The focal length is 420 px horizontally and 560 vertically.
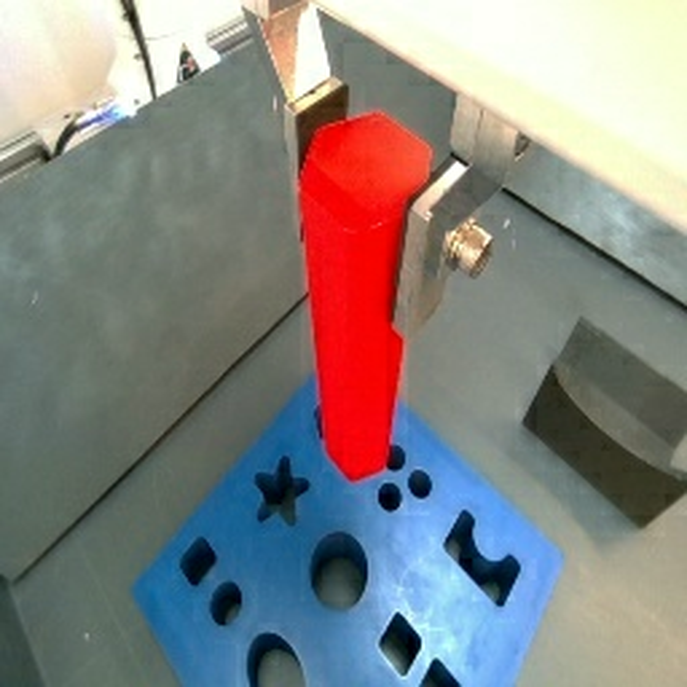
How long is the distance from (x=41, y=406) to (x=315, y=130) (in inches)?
13.39

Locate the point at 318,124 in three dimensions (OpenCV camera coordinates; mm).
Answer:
(-6, -57, 143)

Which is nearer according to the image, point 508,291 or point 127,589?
point 127,589

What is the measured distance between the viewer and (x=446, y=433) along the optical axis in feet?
1.384

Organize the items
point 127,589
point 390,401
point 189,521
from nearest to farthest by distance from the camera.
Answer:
point 390,401, point 189,521, point 127,589

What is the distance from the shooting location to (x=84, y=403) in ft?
1.235

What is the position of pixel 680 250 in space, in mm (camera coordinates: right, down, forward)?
(425, -88, 513)

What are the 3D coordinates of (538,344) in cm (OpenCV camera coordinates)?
(22.8, -0.1, 47.1)

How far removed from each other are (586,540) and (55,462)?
473 mm

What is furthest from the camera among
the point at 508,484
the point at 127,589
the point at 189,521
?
the point at 508,484

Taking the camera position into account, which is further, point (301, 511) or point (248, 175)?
point (248, 175)

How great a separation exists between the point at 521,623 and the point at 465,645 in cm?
4.3

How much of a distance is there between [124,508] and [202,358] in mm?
128

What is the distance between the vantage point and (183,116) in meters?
0.412

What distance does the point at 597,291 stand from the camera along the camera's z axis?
1.672 ft

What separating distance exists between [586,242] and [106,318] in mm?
570

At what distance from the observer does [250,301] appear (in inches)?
18.22

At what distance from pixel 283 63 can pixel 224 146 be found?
1.099 feet

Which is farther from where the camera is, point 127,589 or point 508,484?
point 508,484

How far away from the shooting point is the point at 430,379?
1.482 feet

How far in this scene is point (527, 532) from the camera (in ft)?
1.066

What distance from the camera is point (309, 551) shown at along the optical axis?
32.0 cm

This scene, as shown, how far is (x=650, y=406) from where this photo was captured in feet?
1.364
